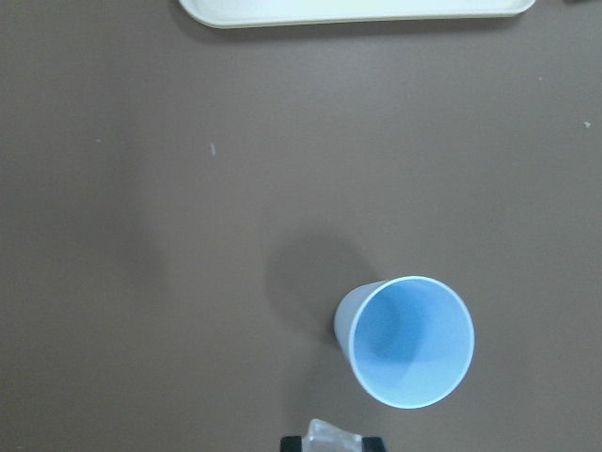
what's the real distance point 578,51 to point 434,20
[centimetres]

14.0 cm

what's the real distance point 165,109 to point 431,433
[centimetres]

32.1 cm

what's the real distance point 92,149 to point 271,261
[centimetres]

15.2 cm

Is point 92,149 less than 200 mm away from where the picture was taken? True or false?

false

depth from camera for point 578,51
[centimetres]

38.9 cm

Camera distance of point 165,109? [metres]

0.326 m

